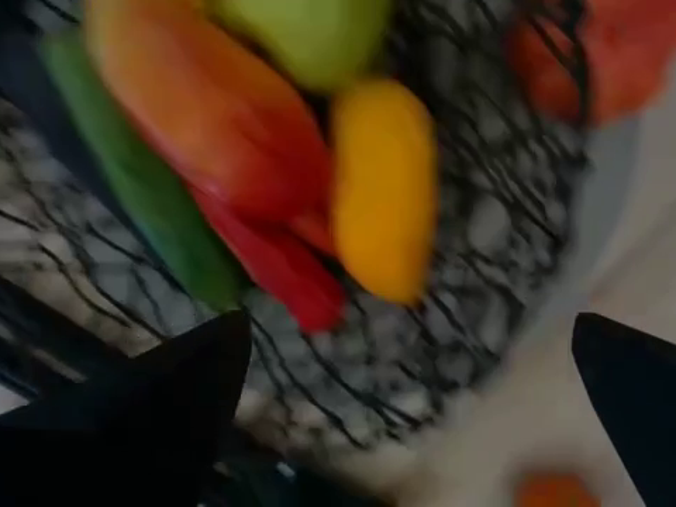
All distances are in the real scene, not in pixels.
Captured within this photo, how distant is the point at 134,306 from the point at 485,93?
10.98 inches

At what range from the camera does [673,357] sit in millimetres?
75

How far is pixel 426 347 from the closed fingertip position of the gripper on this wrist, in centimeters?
21.5

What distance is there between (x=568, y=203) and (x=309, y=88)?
0.540 feet

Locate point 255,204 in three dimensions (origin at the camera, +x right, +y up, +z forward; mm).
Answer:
(-37, 22, 215)

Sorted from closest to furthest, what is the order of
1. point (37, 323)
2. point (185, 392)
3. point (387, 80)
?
point (185, 392) → point (387, 80) → point (37, 323)

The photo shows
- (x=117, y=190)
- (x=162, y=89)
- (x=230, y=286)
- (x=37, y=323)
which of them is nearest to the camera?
(x=162, y=89)

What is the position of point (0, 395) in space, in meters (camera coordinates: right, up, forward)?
(-0.280, -0.118, 0.403)

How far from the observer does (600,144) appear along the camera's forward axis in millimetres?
246

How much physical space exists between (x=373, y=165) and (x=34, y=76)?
6.59 inches

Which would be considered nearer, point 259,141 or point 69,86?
point 259,141

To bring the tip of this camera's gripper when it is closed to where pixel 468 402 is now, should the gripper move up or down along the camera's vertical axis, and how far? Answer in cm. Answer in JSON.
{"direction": "down", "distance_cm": 8.8}

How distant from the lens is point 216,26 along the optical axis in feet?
0.656

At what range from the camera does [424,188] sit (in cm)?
22.4

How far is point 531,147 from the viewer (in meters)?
0.254

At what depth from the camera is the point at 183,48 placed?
191 mm

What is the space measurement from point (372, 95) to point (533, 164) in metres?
0.109

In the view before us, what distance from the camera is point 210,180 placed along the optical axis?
20.6 centimetres

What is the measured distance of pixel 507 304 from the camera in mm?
291

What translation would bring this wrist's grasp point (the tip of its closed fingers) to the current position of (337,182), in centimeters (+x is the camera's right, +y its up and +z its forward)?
(-2.0, 5.5, 11.5)

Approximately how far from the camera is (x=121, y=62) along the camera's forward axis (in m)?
0.192

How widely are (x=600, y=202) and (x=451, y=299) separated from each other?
0.109 meters

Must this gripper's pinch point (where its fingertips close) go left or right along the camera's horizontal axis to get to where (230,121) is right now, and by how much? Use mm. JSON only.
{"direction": "left", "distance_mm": 64}

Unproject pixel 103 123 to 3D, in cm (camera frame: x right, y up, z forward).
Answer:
(-11.1, 6.2, 22.7)

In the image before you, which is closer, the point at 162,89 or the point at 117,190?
the point at 162,89

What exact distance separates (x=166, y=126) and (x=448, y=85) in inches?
5.86

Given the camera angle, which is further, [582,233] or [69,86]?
[582,233]
